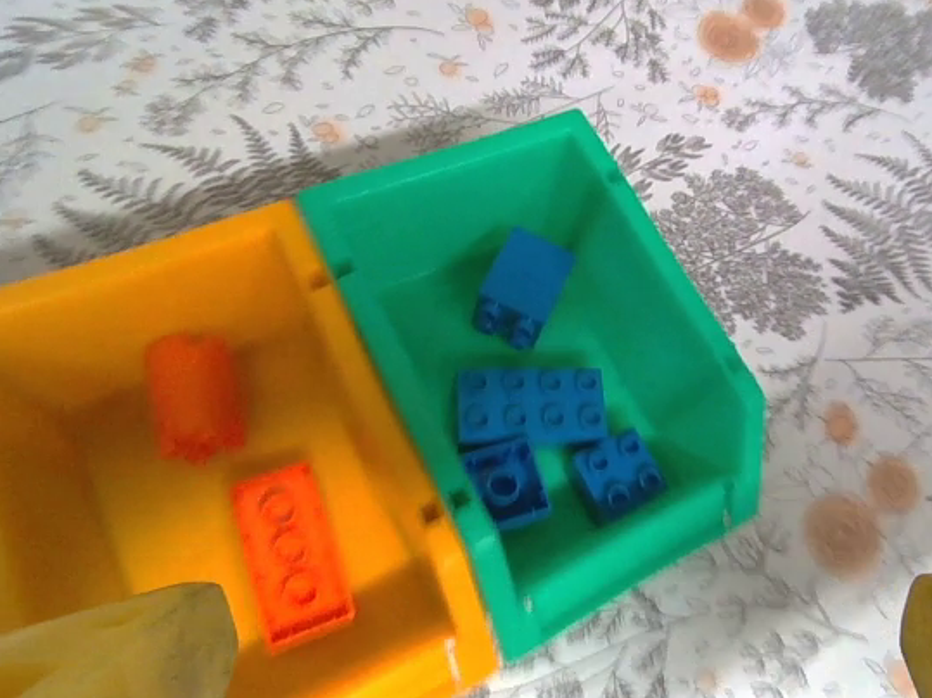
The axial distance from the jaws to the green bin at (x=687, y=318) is 7 inches.
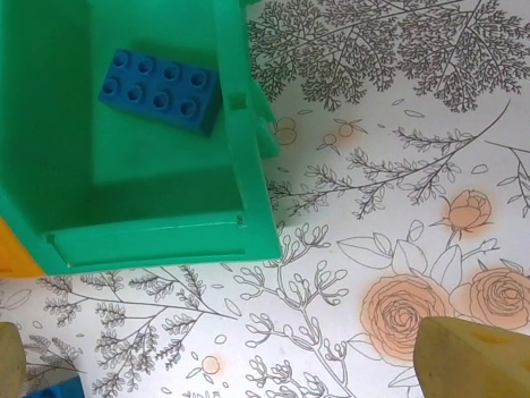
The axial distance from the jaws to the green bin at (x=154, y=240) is 4 inches.
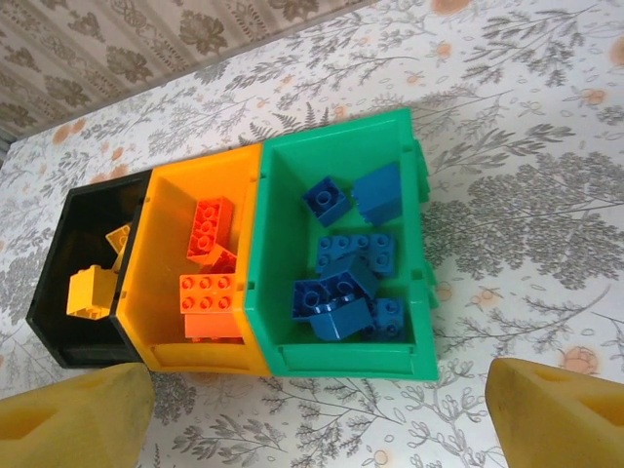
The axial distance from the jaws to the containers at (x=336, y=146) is 9 inches.
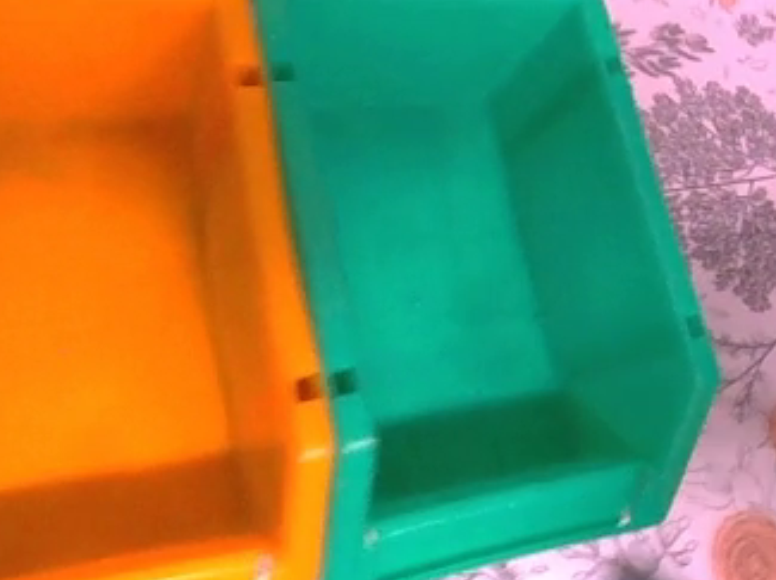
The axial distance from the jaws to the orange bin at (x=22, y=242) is 8 inches.
